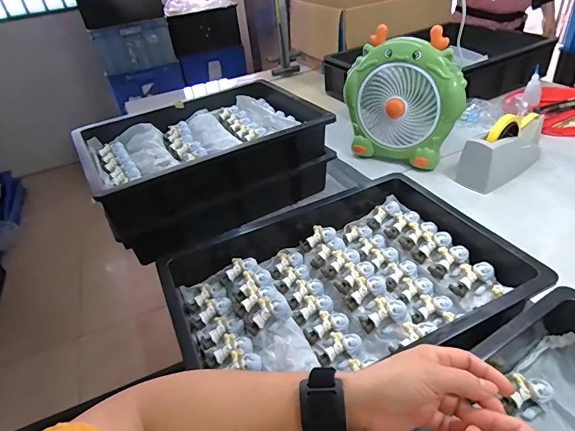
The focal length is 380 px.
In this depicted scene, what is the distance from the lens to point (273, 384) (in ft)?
1.06

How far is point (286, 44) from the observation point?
184.3 cm

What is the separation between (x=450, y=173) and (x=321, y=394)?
0.68m

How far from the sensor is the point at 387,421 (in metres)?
0.31

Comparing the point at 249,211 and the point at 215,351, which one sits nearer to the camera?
the point at 215,351

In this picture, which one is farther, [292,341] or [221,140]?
[221,140]

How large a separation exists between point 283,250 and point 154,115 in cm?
58.3

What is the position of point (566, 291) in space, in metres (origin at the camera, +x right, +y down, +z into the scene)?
(0.318, 0.087, 0.435)

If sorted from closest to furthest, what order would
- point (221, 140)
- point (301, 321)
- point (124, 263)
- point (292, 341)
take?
point (292, 341)
point (301, 321)
point (221, 140)
point (124, 263)

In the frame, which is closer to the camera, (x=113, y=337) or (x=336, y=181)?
(x=336, y=181)

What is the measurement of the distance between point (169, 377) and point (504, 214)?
0.64 metres

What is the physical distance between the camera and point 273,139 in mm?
701

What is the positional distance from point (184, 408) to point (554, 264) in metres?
0.59

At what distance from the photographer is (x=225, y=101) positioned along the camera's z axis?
1.02m

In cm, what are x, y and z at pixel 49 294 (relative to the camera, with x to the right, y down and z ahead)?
(-118.8, 39.2, 190.3)

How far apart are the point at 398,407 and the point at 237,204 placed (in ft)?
1.68

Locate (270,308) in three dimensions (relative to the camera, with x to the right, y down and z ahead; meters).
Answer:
(-0.023, 0.127, 0.521)

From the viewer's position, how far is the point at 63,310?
6.288ft

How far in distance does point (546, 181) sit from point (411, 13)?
111.9 cm

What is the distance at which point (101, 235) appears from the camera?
6.124 ft

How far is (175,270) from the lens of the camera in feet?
2.01

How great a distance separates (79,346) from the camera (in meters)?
1.90

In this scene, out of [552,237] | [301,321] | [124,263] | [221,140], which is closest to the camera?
[301,321]
